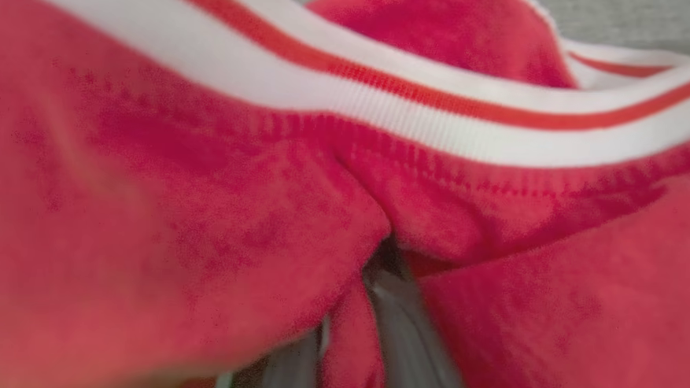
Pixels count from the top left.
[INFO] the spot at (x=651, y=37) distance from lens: 118 millimeters
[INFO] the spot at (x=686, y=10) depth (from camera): 119 millimeters
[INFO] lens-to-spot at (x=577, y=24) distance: 119 millimeters
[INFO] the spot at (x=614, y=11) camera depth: 120 millimeters
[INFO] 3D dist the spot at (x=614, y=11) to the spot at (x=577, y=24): 14 millimeters
